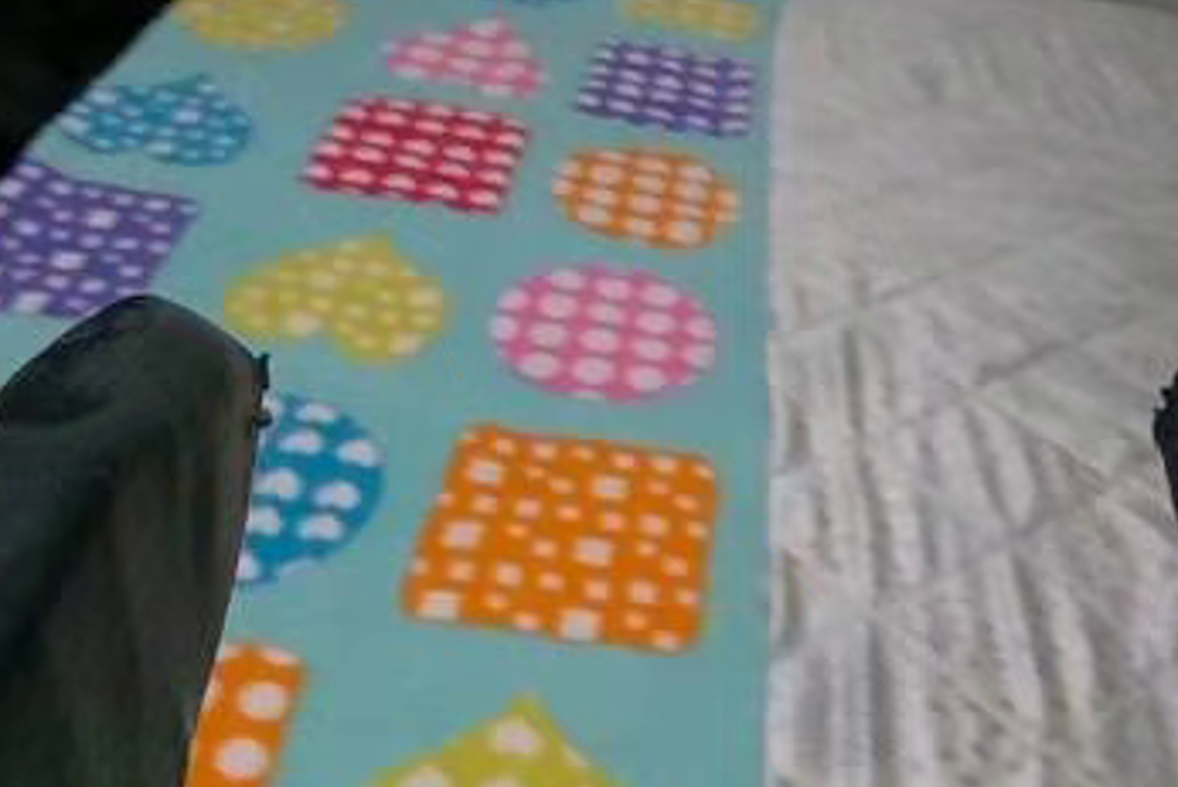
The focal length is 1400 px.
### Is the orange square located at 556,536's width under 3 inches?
No

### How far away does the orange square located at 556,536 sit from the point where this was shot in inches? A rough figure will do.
Around 26 inches

